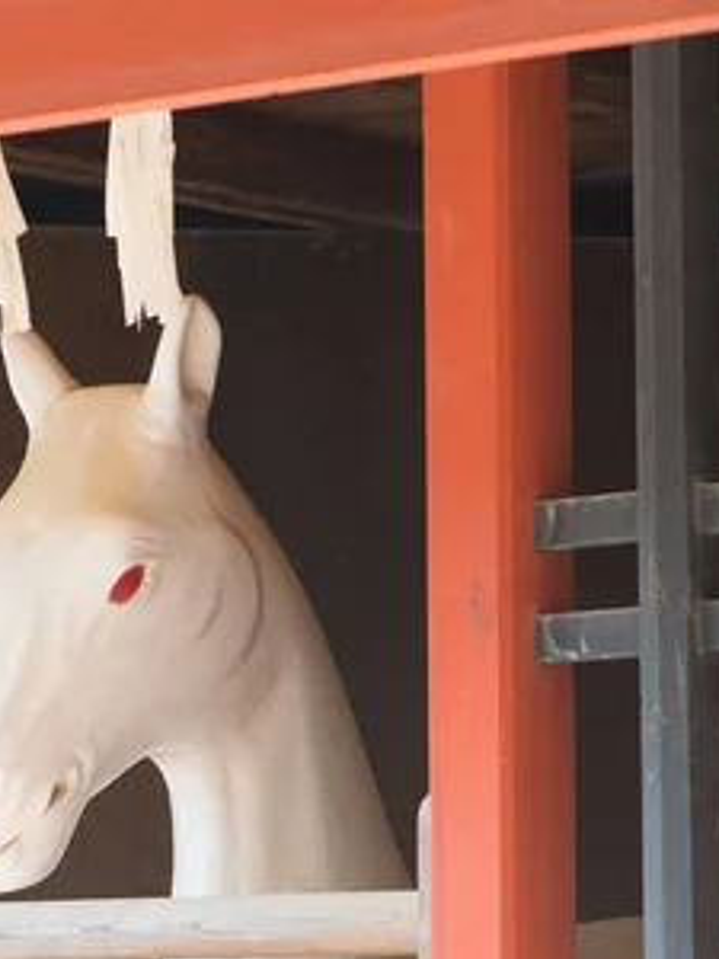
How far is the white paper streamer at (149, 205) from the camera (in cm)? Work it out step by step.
Endpoints: (136, 114), (148, 320)
True size ≈ 29.2 cm
Size in pixels = √((148 - 136)² + (320 - 114)²) = 206 px
Focal length ≈ 5150 px
Distance = focal length · true size / size in pixels = 5150 · 29.2 / 206 = 730.0 cm
